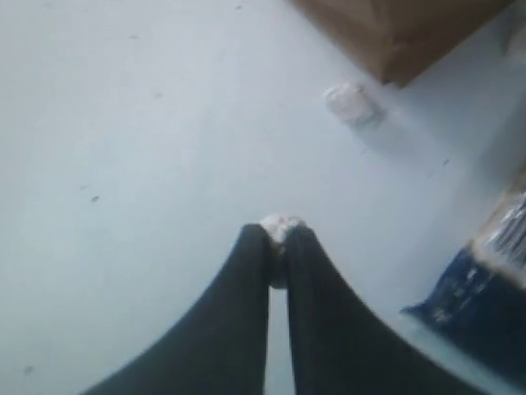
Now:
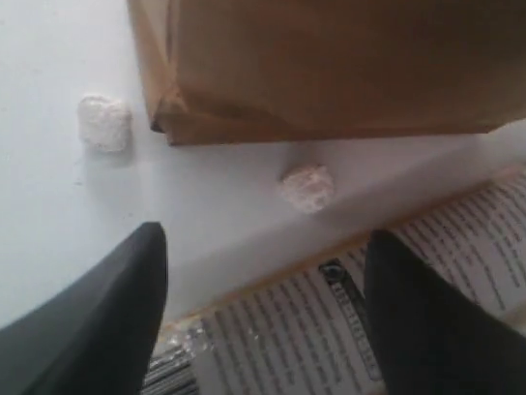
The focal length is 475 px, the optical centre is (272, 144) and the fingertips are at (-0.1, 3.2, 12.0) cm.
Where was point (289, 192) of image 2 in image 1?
[519, 56]
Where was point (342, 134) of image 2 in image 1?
out of view
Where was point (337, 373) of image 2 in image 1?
out of view
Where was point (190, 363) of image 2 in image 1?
out of view
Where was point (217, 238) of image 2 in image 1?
[490, 122]
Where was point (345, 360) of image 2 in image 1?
out of view
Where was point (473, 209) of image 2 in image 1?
out of view
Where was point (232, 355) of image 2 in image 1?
out of view
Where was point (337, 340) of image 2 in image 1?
out of view
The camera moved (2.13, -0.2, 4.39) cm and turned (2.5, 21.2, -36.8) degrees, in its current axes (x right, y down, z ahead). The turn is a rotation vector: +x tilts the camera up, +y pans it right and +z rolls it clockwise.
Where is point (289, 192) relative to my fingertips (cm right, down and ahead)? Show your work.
In image 1: (519, 56)
Lens distortion: small
With the camera's turn undone = (519, 56) rotated by (-2.5, -21.2, 36.8) degrees = (331, 180)
Shift in x = 331 - 289 = 42 px
Pixels from centre = 331 - 272 = 59 px
Depth = (focal length · move right - pixels from centre · move ahead) / shift = (475 · 2.13 - 59 · 4.39) / 42 = (1011.75 - 259.01) / 42 = 752.74 / 42 = 17.9 cm
Right of the camera = (x - centre x) · depth / focal length = (289 - 272) · 17.9 / 475 = 0.6 cm
Down from the camera = (y - centre y) · depth / focal length = (192 - 144) · 17.9 / 475 = 1.8 cm
Offset = (right, down, depth) - fingertips = (0.6, 1.8, 17.9) - (-0.1, 3.2, 12.0) = (0.7, -1.4, 5.9) cm
Is that point where the fingertips would close? no
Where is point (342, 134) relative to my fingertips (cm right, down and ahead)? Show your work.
In image 1: out of view, so can't triangulate
Depth ≈ 17.9 cm
Right of the camera = (x - centre x) · depth / focal length = (342 - 272) · 17.9 / 475 = 2.6 cm
Down from the camera = (y - centre y) · depth / focal length = (134 - 144) · 17.9 / 475 = -0.4 cm
Offset = (right, down, depth) - fingertips = (2.6, -0.4, 17.9) - (-0.1, 3.2, 12.0) = (2.7, -3.6, 5.9) cm
Is that point where the fingertips would close? no
